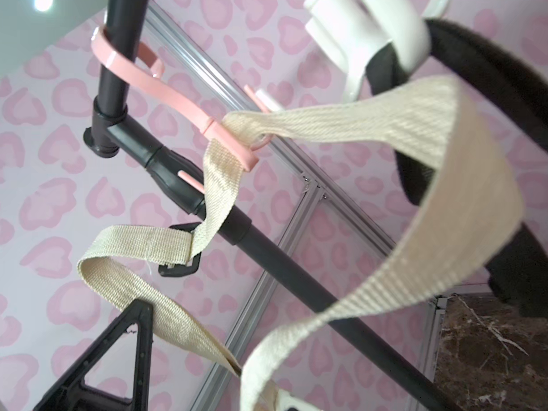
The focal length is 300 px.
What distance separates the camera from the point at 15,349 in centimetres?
43.4

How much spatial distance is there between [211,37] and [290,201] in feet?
1.242

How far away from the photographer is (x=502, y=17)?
0.384 metres

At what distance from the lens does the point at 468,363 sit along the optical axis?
607mm

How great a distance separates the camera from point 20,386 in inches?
16.80

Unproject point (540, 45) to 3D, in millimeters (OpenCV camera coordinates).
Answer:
(306, -174, 375)

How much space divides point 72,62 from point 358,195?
626 mm

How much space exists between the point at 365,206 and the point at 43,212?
626 mm

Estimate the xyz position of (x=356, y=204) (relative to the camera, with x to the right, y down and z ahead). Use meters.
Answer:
(0.180, -0.004, 0.691)

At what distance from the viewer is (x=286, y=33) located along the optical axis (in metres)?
0.536

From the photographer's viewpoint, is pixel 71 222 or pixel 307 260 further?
pixel 307 260

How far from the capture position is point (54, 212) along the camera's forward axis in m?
0.492

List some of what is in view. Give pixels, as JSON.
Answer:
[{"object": "pink hook", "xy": [174, 99]}]

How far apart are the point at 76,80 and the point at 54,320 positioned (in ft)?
1.316

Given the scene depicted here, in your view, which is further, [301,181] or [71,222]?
[301,181]

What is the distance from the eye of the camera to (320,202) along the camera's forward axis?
0.720 metres

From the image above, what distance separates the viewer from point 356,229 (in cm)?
70.9
